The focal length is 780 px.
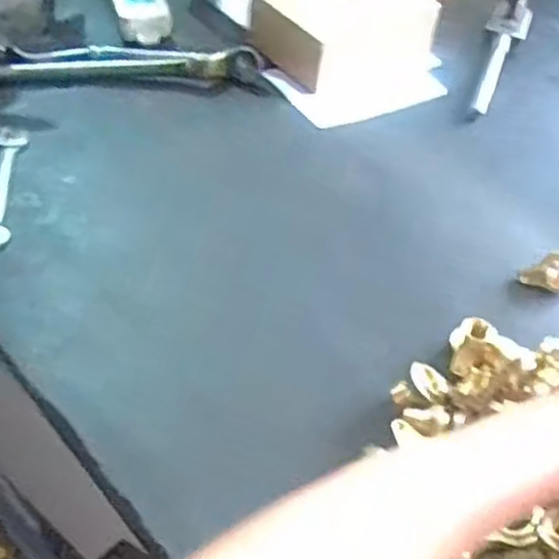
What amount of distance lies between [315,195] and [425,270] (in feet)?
0.380

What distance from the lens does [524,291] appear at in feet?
2.091

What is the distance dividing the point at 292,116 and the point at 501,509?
520 mm

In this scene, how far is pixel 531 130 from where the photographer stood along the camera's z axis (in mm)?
787

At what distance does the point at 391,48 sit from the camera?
84.8 centimetres

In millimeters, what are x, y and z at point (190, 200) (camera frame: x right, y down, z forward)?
(-73, -65, 648)

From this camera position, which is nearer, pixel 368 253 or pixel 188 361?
pixel 188 361

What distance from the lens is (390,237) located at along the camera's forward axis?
2.187 ft

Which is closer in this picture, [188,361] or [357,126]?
[188,361]

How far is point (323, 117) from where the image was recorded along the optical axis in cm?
77.9

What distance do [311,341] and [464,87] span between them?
0.371 m

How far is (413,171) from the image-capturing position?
28.58 inches

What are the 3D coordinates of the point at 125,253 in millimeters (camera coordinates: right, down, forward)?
(-119, -20, 603)

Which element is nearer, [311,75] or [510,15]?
[311,75]

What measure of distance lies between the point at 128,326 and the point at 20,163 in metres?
0.234

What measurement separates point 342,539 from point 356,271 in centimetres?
37.6

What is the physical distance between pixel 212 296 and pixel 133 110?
255mm

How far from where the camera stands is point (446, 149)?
2.477 ft

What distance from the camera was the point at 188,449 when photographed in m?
0.565

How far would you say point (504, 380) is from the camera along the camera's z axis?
1.680 feet

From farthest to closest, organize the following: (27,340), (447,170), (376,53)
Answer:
(376,53) > (447,170) > (27,340)

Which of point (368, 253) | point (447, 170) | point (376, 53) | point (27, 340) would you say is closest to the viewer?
point (27, 340)

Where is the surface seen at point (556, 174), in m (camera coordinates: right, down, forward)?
(0.262, -0.099, 0.743)
